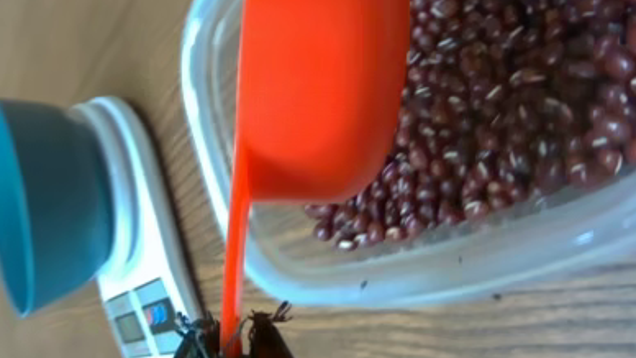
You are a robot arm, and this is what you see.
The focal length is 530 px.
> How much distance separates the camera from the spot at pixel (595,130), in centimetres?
13.0 centimetres.
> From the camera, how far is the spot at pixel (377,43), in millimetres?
Approximately 91 millimetres.
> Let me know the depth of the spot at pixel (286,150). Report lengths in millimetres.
Approximately 90 millimetres.
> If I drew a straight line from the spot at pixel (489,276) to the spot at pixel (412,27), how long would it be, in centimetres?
They're about 8.9 centimetres apart.
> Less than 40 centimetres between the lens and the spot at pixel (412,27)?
yes
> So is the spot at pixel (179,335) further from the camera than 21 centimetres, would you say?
yes
